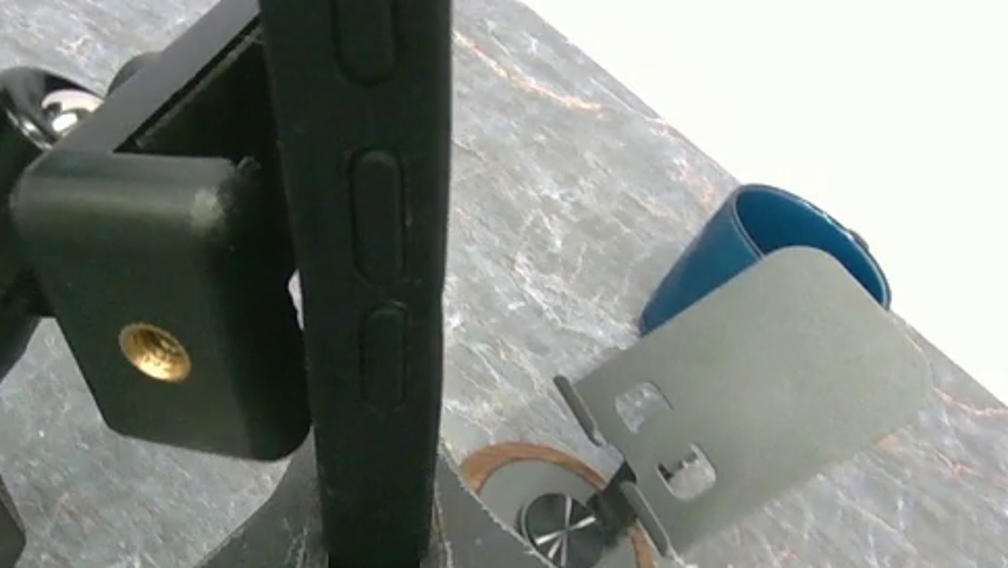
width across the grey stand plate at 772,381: 9 centimetres.
